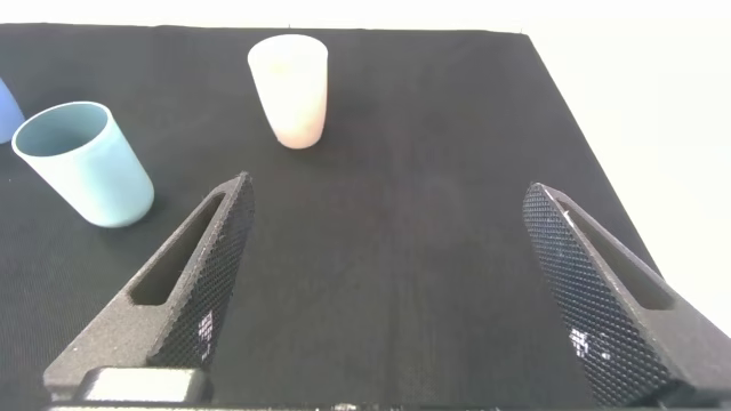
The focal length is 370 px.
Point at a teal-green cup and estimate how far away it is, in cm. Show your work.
Pixel: (86, 162)
Edges: (59, 193), (120, 130)
Span in pixels = sqrt((120 - 59)^2 + (193 - 130)^2) = 88 px
Real span ≈ 7.4 cm
Depth = focal length * real span / span in pixels = 370 * 7.4 / 88 = 31.1 cm
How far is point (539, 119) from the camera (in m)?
0.48
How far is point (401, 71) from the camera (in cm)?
54.1
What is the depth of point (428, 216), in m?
0.38
